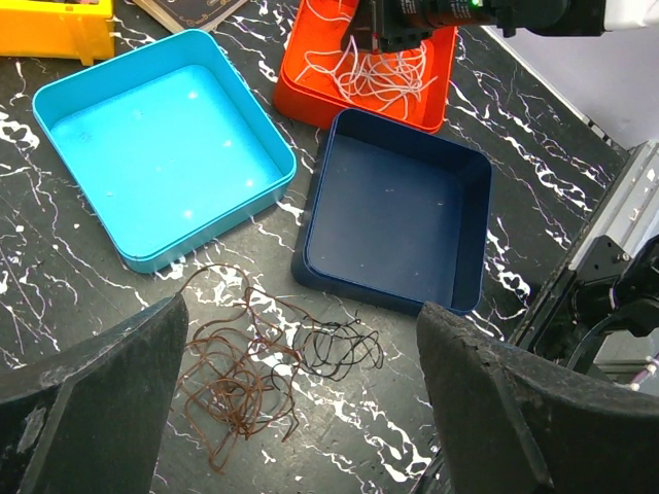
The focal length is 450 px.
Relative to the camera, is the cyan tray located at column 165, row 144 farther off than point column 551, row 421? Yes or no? Yes.
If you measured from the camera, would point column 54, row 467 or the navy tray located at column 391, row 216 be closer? Point column 54, row 467.
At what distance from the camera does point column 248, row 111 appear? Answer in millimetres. 462 millimetres.
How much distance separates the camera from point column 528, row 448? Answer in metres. 0.076 metres.
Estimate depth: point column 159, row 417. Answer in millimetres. 119 millimetres.
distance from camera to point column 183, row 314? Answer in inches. 5.8 inches.
